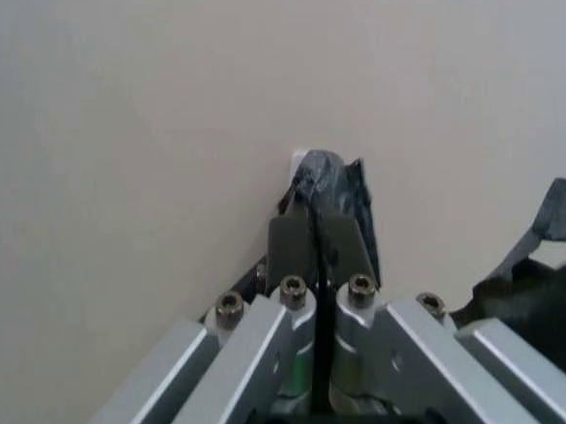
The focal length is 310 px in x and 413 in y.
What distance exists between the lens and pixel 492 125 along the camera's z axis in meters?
0.562

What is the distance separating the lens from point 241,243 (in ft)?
1.355

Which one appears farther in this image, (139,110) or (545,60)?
(545,60)

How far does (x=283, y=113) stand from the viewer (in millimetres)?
420

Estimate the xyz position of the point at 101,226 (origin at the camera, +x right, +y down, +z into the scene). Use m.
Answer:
(-0.204, 0.012, 0.349)

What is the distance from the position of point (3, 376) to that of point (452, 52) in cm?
69.0

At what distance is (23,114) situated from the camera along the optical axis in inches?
12.30

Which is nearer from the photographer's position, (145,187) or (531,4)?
(145,187)

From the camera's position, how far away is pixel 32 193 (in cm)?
32.1

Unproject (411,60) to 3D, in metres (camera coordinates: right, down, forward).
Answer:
(0.203, -0.179, 0.488)

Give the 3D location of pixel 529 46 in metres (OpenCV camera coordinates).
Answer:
(0.458, -0.230, 0.576)

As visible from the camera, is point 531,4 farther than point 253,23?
Yes

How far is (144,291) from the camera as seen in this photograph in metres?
0.372

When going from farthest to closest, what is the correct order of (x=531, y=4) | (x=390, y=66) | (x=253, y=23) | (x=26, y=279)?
(x=531, y=4) > (x=390, y=66) > (x=253, y=23) > (x=26, y=279)

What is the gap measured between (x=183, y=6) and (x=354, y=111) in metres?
0.254

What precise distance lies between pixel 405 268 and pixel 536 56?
404 millimetres

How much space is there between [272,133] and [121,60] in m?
0.189

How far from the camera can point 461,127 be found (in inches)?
21.13

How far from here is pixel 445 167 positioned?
53.2 centimetres

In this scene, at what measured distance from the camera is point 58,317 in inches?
13.38

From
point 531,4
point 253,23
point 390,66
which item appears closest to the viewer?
point 253,23

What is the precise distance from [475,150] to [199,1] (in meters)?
0.491

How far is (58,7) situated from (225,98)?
184 millimetres
